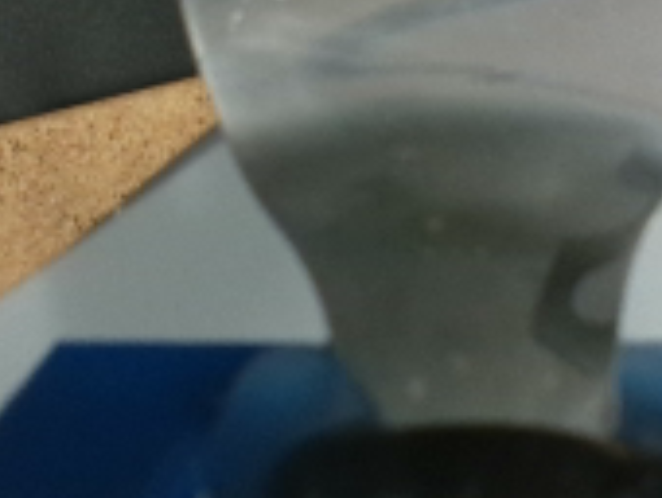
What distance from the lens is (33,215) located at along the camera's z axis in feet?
1.46

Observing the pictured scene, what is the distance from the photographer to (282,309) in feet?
0.53

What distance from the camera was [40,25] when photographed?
1.360 feet

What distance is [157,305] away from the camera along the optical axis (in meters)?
0.16

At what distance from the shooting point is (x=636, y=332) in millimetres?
158

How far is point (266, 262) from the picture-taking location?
0.17m

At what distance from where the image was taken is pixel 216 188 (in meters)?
0.17

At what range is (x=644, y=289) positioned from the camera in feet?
0.53
